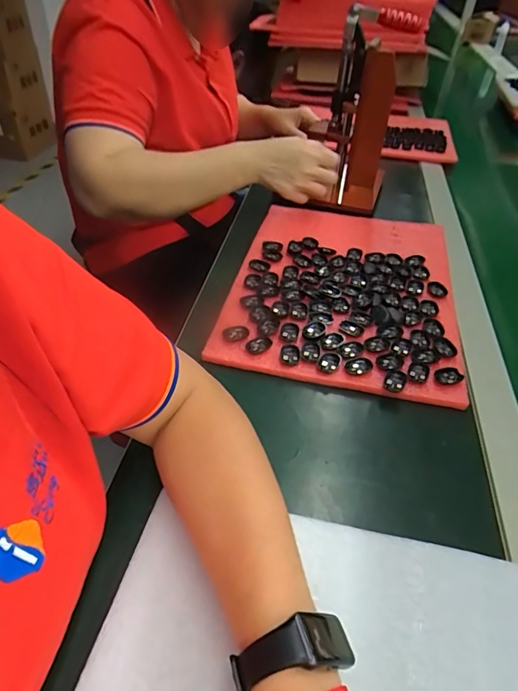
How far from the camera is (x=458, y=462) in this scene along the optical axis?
1.220 feet

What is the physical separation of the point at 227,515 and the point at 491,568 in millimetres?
186

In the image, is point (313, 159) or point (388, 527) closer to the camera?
point (388, 527)

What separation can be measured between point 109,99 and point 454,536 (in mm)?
620

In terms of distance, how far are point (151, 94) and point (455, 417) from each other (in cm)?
57.1

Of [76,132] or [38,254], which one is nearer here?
[38,254]

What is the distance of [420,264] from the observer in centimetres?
58.0

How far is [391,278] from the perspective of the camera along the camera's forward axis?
1.843 ft

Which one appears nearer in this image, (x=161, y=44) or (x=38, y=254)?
(x=38, y=254)

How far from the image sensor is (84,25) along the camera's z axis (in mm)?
566

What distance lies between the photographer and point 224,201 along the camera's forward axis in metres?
0.88

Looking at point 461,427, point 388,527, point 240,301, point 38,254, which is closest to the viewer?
point 38,254

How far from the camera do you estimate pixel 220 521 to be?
279 mm

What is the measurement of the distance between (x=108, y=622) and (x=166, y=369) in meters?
0.16

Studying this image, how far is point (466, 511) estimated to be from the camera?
337 mm

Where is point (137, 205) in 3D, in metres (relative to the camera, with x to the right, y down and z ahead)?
(-0.163, -0.187, 0.609)

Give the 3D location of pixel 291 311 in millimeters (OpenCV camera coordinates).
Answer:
(37, -38, 507)

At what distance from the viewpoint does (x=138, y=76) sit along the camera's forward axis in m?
0.61

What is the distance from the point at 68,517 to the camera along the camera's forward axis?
247mm

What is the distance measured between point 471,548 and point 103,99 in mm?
633

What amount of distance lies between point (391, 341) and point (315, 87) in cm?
86.5

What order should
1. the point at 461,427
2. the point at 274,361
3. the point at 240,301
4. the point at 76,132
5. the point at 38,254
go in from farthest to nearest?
1. the point at 76,132
2. the point at 240,301
3. the point at 274,361
4. the point at 461,427
5. the point at 38,254

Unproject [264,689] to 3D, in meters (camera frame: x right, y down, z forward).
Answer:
(0.003, 0.165, 0.218)
